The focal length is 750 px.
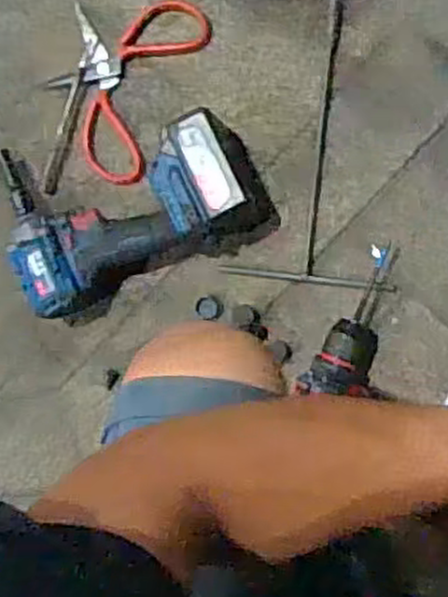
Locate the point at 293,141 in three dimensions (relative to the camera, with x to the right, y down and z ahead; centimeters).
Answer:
(7.2, -15.9, 76.3)

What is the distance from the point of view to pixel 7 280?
83.2 centimetres

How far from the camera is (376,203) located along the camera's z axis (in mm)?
746

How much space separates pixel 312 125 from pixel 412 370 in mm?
265

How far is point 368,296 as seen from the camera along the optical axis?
2.441ft

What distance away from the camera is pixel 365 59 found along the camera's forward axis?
0.75m

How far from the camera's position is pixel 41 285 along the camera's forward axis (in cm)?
75.8

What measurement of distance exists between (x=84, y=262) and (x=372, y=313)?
0.958 ft

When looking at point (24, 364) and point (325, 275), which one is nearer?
point (325, 275)

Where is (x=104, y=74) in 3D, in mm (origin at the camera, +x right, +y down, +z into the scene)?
(-122, -232, 800)

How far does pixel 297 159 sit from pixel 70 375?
0.33 m

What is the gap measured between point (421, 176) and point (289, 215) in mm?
136

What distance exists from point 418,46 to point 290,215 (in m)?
0.21

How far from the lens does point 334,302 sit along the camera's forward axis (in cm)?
74.9

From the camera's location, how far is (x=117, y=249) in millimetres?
781

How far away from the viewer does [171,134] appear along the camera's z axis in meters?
0.72

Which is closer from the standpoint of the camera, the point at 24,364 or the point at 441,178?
the point at 441,178

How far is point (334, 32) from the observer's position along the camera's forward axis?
75.2 centimetres

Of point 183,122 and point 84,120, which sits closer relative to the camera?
point 183,122

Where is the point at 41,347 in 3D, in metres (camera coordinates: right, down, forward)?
(-0.194, 0.053, 0.828)

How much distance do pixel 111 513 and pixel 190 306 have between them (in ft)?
1.56
